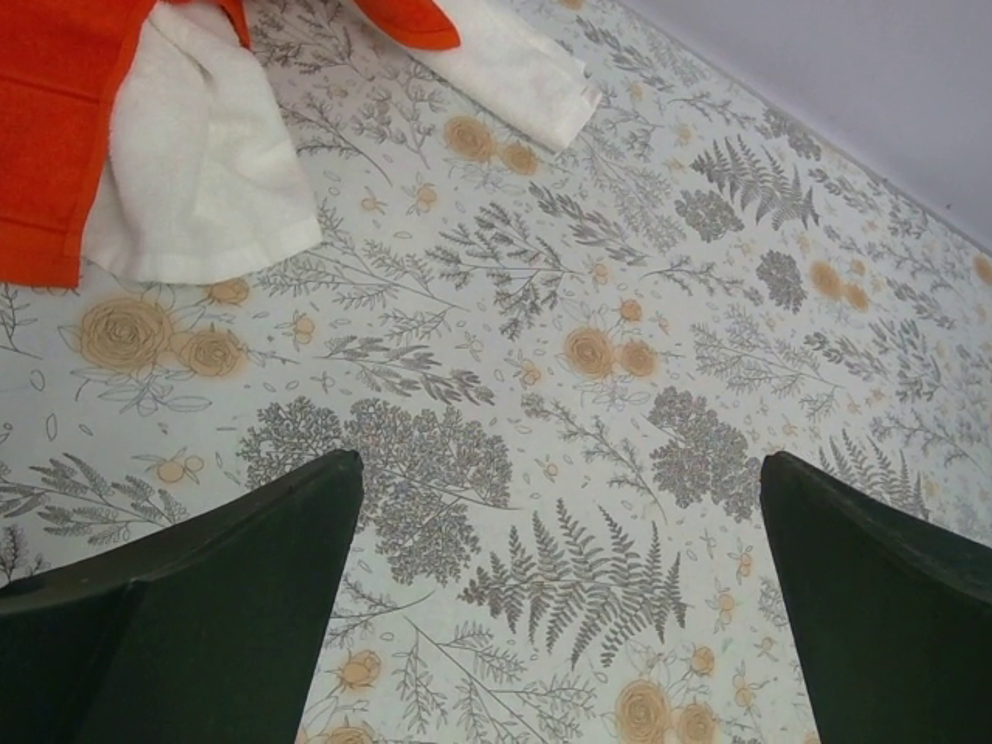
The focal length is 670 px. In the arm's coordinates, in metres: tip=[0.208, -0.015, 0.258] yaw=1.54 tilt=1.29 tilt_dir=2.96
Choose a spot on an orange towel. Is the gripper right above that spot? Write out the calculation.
Orange towel: at (5, 124)
Where the gripper would land: (355, 570)
Gap right in the picture: about -0.198 m
Gap up in the picture: about 0.199 m
Picture right, in the arm's axes = (cos(yaw), sin(yaw)) = (cos(1.54), sin(1.54)) = (0.031, 1.000)
Picture up, in the arm's axes = (-sin(yaw), cos(yaw)) = (-1.000, 0.031)
Move = gap right * picture right + gap up * picture up = -0.198 * (0.031, 1.000) + 0.199 * (-1.000, 0.031) = (-0.205, -0.192) m
Goal = tip + move = (0.208, -0.015) + (-0.205, -0.192) = (0.003, -0.207) m
Length of the move = sqrt((-0.205)^2 + (-0.192)^2) = 0.281 m
Lined up (within 0.02 m)? 0.281 >= 0.02, so no
